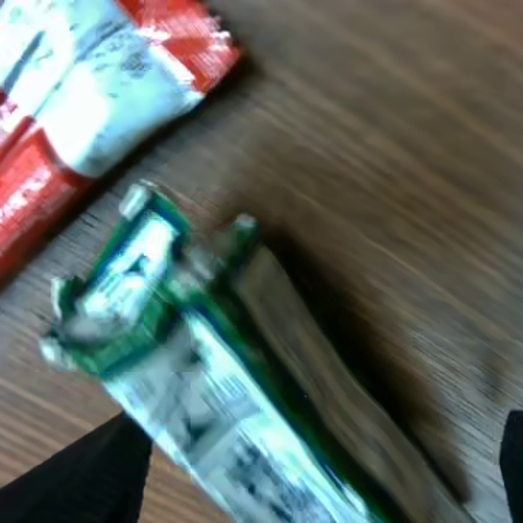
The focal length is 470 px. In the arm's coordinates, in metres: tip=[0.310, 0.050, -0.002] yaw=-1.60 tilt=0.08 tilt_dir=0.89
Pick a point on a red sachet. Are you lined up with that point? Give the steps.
Red sachet: at (25, 131)
Spot straight below the gripper: (324, 432)
Offset right in the image ≈ -0.051 m
Offset up in the image ≈ 0.058 m
Image right, in the arm's axes = (cos(yaw), sin(yaw)) = (cos(-1.60), sin(-1.60)) = (-0.029, -1.000)
Image up, in the arm's axes = (-sin(yaw), cos(yaw)) = (1.000, -0.029)
Move = offset right · image right + offset up · image up = -0.051 · (-0.029, -1.000) + 0.058 · (1.000, -0.029) = (0.059, 0.049) m
New position = tip + move = (0.310, 0.050) + (0.059, 0.049) = (0.369, 0.099) m
Distance to move = √(0.059² + 0.049²) = 0.077 m
Lined up (within 0.02 m)? 0.077 ≥ 0.02, so no
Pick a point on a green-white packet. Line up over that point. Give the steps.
Green-white packet: at (199, 362)
Spot straight below the gripper: (324, 432)
Offset right in the image ≈ -0.017 m
Offset up in the image ≈ 0.029 m
Image right, in the arm's axes = (cos(yaw), sin(yaw)) = (cos(-1.60), sin(-1.60)) = (-0.029, -1.000)
Image up, in the arm's axes = (-sin(yaw), cos(yaw)) = (1.000, -0.029)
Move = offset right · image right + offset up · image up = -0.017 · (-0.029, -1.000) + 0.029 · (1.000, -0.029) = (0.029, 0.016) m
New position = tip + move = (0.310, 0.050) + (0.029, 0.016) = (0.339, 0.066) m
Distance to move = √(0.029² + 0.016²) = 0.033 m
Lined up already (within 0.02 m)? 0.033 ≥ 0.02, so no
